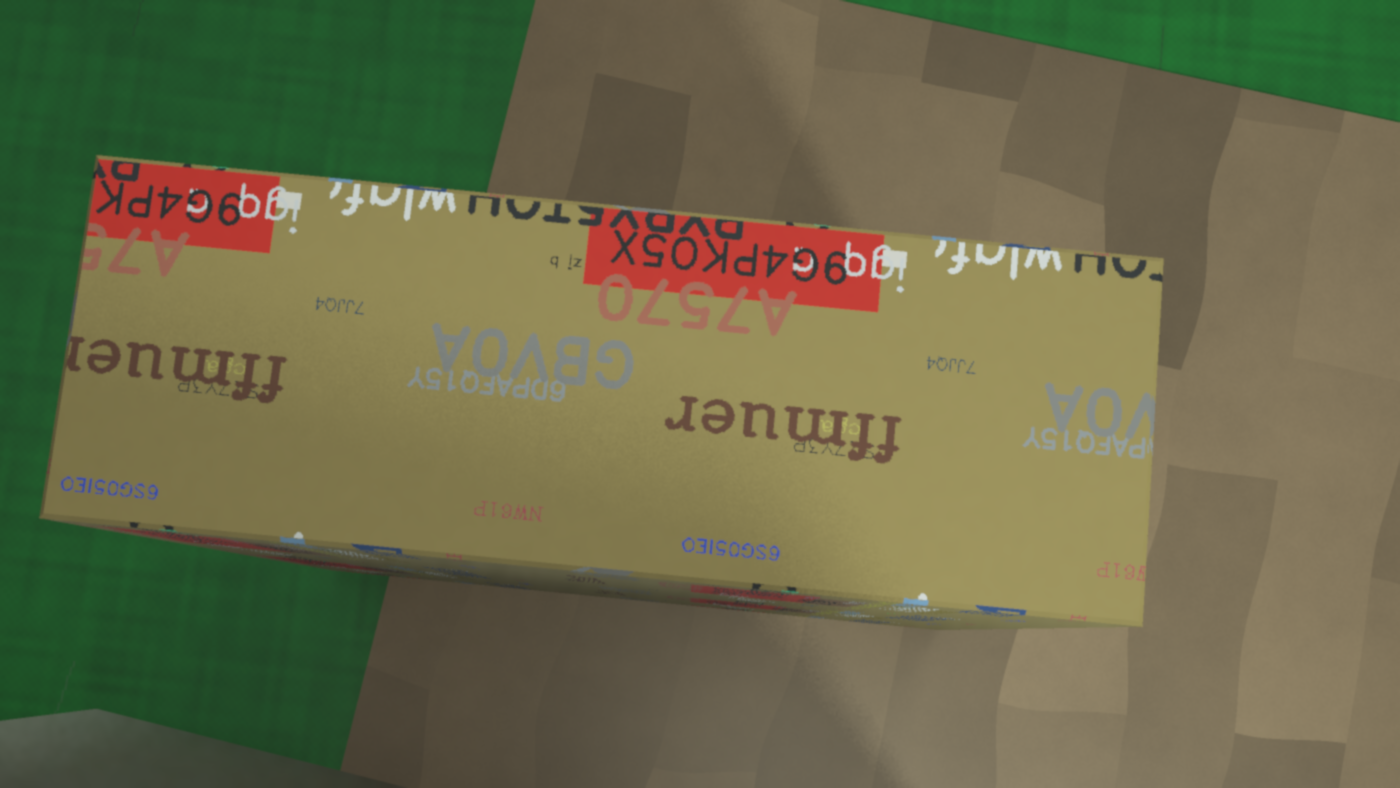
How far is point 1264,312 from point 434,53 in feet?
0.838

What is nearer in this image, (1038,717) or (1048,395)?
(1048,395)

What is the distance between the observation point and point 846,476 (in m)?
0.254

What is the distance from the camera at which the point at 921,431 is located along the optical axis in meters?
0.255

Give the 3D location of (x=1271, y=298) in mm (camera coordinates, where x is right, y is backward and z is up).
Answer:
(166, -475, 28)

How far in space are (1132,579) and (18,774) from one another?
224mm

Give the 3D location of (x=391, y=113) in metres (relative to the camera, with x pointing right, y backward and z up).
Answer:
(-0.091, -0.483, 0.083)

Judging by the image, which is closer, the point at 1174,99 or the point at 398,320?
the point at 398,320

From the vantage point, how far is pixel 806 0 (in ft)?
1.598

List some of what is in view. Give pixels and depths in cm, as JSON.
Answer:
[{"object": "box", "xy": [610, 399], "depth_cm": 25.6}]

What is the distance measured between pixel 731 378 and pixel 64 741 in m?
0.219

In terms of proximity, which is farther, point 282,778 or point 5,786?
point 282,778

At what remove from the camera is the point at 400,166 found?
48.0 centimetres

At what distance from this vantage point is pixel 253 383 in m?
0.256

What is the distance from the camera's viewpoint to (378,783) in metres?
0.447

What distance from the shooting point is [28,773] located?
333 mm

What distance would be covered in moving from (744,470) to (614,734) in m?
0.220

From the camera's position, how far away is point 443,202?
0.853 ft
